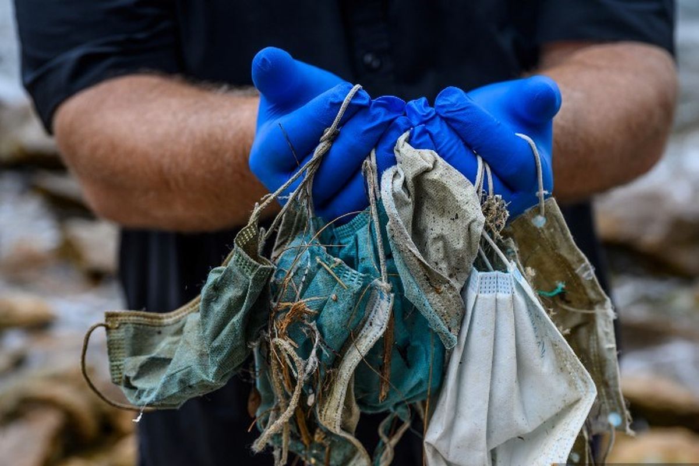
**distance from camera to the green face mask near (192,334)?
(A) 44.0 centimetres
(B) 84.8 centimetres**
B

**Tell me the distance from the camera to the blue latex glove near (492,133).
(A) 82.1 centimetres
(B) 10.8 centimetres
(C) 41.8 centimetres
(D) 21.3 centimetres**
A

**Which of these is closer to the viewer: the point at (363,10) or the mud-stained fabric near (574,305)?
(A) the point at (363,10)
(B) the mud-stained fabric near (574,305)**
B

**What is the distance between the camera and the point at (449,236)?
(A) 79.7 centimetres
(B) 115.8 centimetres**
A

